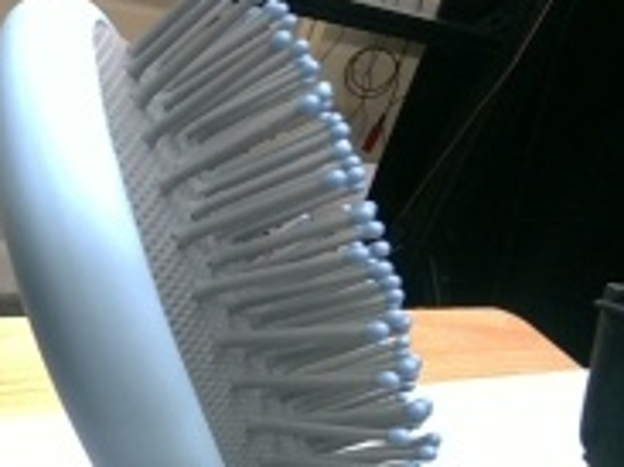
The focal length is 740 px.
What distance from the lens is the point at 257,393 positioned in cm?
8.2

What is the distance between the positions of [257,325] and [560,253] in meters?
1.514

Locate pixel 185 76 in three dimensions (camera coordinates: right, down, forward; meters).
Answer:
(-0.014, -0.017, 0.080)

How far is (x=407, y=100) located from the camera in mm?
1461

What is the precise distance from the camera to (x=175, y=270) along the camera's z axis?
7.4cm

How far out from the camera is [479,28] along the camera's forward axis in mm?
1329

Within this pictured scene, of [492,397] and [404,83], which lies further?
[404,83]

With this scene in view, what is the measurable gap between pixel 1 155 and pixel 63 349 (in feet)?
0.066

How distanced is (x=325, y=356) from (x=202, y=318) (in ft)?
0.051

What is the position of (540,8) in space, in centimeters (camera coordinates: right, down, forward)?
(36.1, -36.5, 131.2)

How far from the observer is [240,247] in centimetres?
7.9

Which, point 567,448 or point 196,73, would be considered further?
point 567,448

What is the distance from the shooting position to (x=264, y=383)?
0.268ft

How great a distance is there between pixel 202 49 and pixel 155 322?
0.030 metres

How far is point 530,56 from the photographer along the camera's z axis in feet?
4.392

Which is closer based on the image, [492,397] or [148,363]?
[148,363]

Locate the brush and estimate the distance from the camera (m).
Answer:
(172, 291), 0.072 m

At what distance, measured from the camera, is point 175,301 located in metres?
0.072
